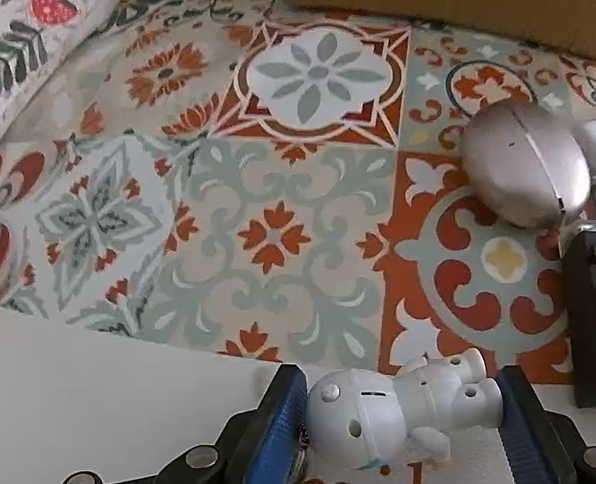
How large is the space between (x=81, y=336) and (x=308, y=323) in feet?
0.33

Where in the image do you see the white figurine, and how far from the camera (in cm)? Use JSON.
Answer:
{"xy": [396, 410], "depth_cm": 9.7}

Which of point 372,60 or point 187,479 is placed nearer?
point 187,479

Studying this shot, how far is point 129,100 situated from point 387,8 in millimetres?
159

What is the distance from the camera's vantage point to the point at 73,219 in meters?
0.20

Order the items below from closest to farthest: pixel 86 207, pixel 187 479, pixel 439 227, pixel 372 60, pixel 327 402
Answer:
pixel 187 479, pixel 327 402, pixel 439 227, pixel 86 207, pixel 372 60

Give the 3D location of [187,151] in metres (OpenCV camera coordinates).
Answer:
(-0.055, -0.044, 0.205)

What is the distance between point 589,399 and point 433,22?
0.742 ft

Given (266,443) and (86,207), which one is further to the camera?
(86,207)

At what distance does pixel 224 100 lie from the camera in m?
0.22

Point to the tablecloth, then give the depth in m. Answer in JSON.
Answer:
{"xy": [103, 239], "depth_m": 0.188}

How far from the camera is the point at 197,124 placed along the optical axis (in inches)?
8.36

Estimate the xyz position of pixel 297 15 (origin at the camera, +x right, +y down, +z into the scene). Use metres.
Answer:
(-0.007, -0.143, 0.251)

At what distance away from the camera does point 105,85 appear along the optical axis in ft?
0.80

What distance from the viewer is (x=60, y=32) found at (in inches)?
9.48

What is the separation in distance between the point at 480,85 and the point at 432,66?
28 mm

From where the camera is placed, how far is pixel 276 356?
0.500 ft

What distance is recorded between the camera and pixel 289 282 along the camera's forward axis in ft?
0.54

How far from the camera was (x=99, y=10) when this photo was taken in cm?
26.8
